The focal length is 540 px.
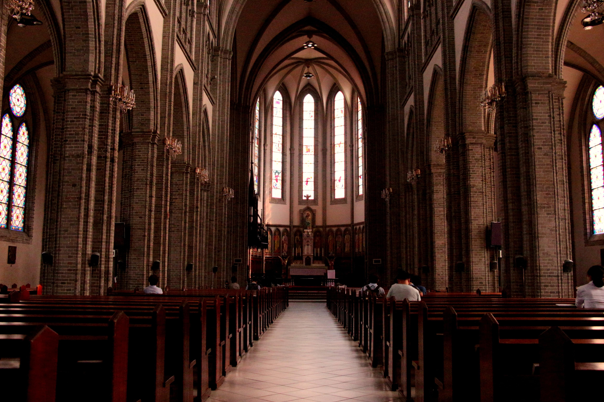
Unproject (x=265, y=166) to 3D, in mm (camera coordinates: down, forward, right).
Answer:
(-2861, 44934, -3021)

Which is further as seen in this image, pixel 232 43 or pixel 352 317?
pixel 232 43

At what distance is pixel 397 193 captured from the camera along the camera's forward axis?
25.3 m

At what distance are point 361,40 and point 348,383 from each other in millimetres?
29208

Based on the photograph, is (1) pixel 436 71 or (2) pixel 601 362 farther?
(1) pixel 436 71

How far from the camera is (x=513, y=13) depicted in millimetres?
11606

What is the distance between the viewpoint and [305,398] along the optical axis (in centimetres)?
587

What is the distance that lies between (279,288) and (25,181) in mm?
11345

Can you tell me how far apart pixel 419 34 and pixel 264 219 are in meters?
25.3

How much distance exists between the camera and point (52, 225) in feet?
35.3

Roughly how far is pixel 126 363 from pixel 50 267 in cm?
845

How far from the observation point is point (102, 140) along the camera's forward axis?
11.5m

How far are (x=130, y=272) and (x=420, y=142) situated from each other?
11.7m

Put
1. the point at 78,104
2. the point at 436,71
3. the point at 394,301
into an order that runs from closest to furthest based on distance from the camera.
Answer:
1. the point at 394,301
2. the point at 78,104
3. the point at 436,71

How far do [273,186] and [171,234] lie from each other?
26.7 metres

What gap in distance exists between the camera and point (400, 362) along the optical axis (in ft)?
21.4

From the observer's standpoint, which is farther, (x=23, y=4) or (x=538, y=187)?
(x=538, y=187)

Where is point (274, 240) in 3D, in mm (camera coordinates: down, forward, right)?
(3263, 44566, -2319)

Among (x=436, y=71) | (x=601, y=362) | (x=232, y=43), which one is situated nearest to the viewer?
(x=601, y=362)

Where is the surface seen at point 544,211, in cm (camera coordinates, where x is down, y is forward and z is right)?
(21, 1084, 489)

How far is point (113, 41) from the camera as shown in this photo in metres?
11.6

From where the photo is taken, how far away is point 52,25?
37.5 feet

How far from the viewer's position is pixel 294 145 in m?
46.5
